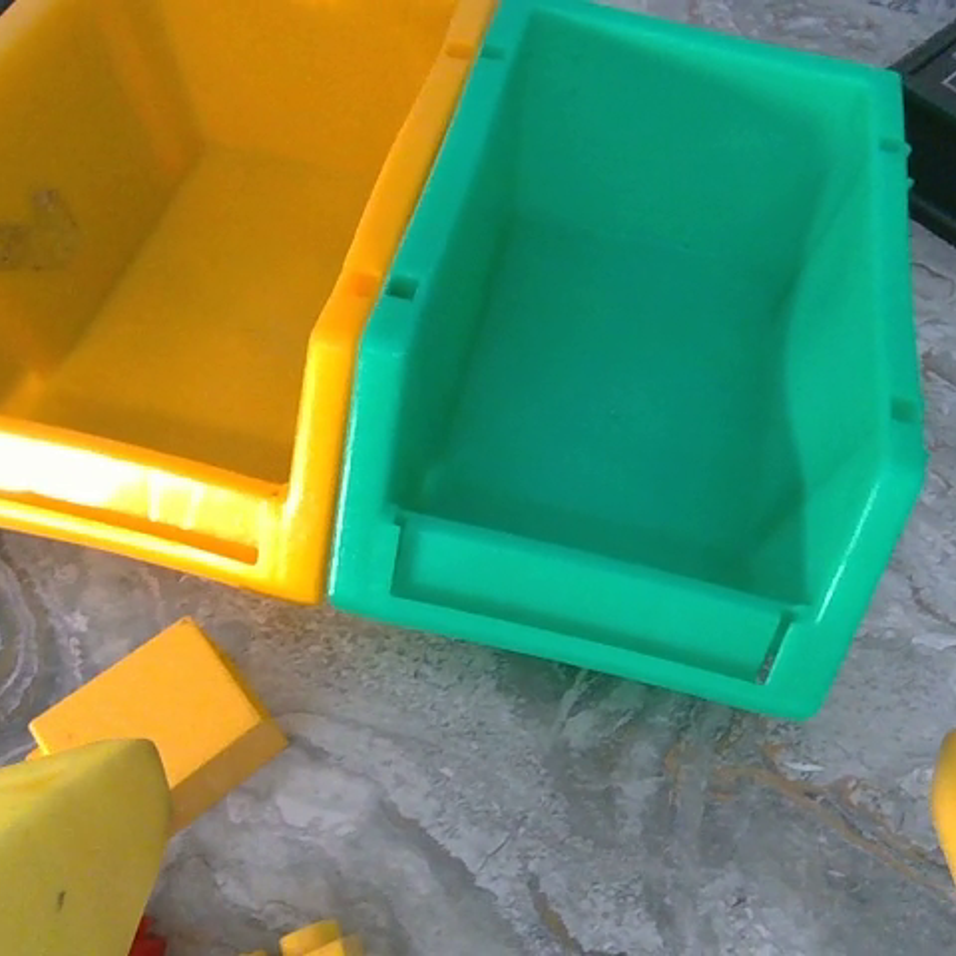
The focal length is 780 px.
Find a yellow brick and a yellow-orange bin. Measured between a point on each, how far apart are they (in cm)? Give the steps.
Yellow brick: at (176, 696), depth ≈ 17.2 cm
Yellow-orange bin: at (164, 190), depth ≈ 27.0 cm
Offset across the image ≈ 15.8 cm
Depth offset = 27.0 − 17.2 = 9.8 cm
Total distance = √(offset across the image² + depth offset²) = √(15.8² + 9.8²) = 18.6 cm
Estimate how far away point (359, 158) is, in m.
0.281
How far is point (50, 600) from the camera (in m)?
0.210
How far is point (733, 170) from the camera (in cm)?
25.4
